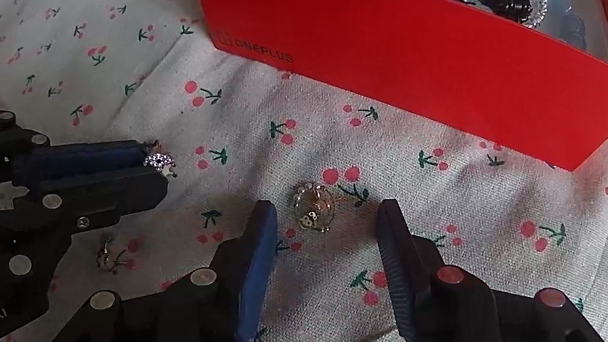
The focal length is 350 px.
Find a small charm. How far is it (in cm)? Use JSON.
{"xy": [312, 200], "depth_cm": 12.2}
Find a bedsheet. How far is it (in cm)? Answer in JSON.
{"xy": [92, 65], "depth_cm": 15.7}
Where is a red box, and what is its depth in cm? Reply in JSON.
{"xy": [507, 83], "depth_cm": 10.6}
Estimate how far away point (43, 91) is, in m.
0.150
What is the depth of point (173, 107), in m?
0.144
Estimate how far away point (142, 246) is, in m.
0.110
